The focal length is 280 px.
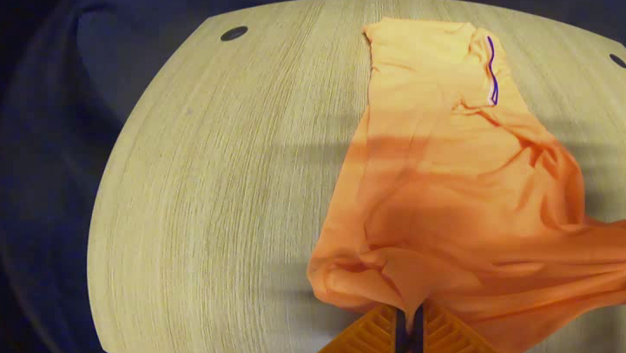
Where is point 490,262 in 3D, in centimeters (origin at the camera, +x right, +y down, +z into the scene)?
(12.9, 7.5, 16.8)

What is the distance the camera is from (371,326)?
4.38 inches

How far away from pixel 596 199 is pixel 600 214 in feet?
0.068

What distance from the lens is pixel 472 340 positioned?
0.083 meters

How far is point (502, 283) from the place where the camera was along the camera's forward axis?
15.0 centimetres

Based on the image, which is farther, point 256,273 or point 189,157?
point 189,157

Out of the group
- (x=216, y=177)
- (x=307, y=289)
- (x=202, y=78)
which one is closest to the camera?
(x=307, y=289)

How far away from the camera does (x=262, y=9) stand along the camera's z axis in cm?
56.3

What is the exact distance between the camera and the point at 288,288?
0.727ft

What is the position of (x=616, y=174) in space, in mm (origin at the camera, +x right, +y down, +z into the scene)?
(353, -10, 182)

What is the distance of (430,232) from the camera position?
0.205 m

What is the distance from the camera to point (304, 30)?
1.513 ft

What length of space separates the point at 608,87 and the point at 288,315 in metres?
0.600

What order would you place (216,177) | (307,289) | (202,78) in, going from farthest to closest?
(202,78) → (216,177) → (307,289)

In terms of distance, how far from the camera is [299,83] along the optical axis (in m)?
0.370

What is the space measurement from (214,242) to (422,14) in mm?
547

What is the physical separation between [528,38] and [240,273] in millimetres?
605

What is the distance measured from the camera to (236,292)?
0.231 metres

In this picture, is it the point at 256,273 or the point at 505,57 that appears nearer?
the point at 256,273

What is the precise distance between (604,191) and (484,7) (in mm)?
533

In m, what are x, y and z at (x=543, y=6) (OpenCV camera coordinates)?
(0.482, -0.492, 0.370)

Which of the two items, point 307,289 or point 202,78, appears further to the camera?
point 202,78

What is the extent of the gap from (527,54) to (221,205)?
509 millimetres
